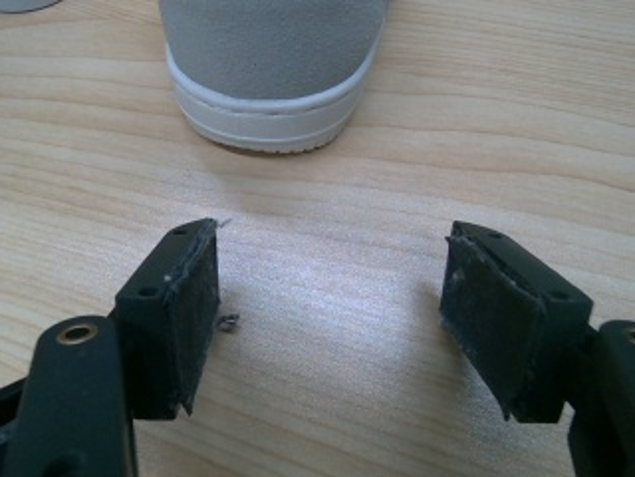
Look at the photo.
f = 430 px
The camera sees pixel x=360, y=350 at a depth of 4.0 inches.
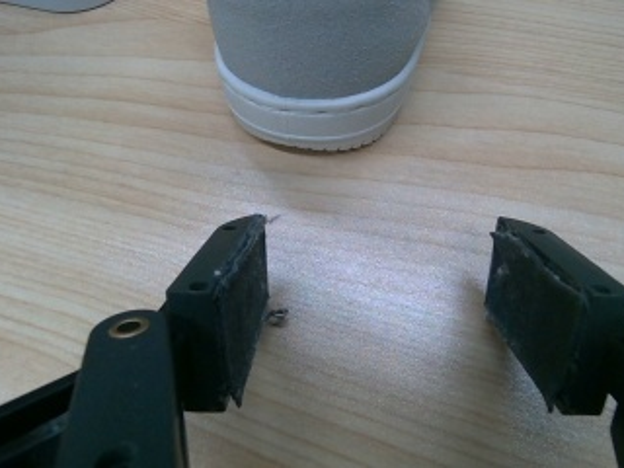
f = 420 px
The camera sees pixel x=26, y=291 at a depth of 4.5 inches.
